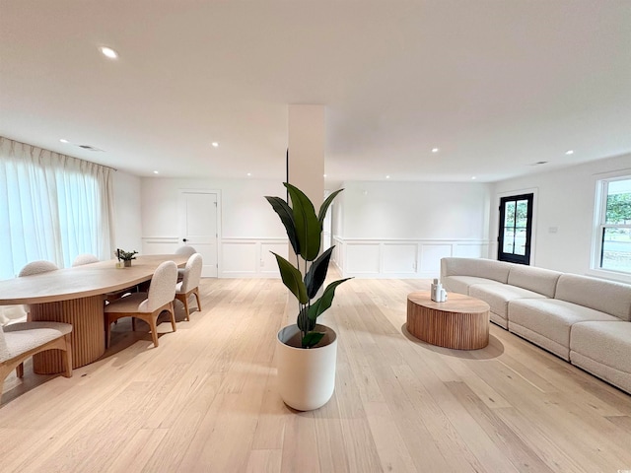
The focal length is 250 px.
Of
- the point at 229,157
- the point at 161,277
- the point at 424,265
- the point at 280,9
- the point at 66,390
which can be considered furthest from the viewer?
the point at 424,265

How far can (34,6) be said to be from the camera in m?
1.20

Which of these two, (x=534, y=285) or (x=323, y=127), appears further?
(x=534, y=285)

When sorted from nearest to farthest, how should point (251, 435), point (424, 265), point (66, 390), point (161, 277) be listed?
point (251, 435) → point (66, 390) → point (161, 277) → point (424, 265)

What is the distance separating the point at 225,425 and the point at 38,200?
4.20 metres

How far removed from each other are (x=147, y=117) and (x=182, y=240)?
392cm

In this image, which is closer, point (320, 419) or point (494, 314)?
point (320, 419)

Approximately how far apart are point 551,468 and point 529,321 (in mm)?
1800

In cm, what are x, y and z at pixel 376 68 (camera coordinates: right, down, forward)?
(40, -111, 166)

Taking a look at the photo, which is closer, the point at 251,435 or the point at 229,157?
the point at 251,435

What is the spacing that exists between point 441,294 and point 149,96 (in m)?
3.46

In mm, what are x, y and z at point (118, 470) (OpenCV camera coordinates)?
(-1013, 1206, 1301)

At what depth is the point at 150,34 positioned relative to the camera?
54.6 inches

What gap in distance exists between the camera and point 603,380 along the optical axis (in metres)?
2.09

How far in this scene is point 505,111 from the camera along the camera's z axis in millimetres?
2271

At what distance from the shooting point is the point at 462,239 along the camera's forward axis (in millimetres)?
6176

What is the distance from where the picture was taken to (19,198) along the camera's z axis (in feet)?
10.9

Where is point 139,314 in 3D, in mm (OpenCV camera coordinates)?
(-1773, 789, 2545)

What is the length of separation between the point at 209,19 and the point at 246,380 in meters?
2.42

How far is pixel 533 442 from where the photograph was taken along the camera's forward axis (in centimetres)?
150

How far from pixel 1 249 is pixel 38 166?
1.24 metres

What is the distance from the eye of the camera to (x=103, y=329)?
244 cm

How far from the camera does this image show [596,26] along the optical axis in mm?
1275
